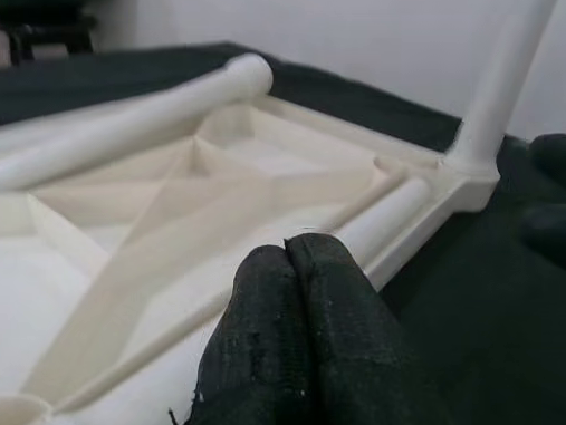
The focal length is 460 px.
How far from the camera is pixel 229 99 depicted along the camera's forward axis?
0.514m

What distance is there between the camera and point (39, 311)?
25.9 centimetres

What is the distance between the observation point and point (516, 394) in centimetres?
26.1

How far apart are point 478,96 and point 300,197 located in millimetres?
188

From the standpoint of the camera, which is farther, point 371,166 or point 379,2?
point 379,2

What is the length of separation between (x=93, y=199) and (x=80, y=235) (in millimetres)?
55

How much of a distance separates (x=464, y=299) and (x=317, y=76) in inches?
21.91

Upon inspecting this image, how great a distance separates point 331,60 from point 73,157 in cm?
57.5

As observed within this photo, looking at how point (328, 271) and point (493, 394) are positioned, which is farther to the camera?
point (493, 394)

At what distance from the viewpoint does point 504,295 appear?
335 millimetres

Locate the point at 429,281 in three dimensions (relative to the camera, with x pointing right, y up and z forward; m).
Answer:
(0.106, -0.051, 0.338)

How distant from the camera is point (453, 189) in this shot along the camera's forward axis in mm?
408

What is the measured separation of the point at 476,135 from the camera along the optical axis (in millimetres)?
425

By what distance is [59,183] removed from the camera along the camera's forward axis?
363mm

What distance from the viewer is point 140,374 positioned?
7.76 inches

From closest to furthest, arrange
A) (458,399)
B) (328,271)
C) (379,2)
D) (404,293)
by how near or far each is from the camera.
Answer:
(328,271), (458,399), (404,293), (379,2)

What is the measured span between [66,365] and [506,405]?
9.12 inches

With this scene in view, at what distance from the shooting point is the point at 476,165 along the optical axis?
42.6 centimetres

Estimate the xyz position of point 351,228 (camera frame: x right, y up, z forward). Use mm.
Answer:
(48, -12, 329)

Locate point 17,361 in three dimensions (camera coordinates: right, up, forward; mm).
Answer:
(-137, -77, 227)

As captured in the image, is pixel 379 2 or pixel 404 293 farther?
pixel 379 2

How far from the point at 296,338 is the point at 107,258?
0.772 feet

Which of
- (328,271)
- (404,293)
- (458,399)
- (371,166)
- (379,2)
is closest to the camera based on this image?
(328,271)
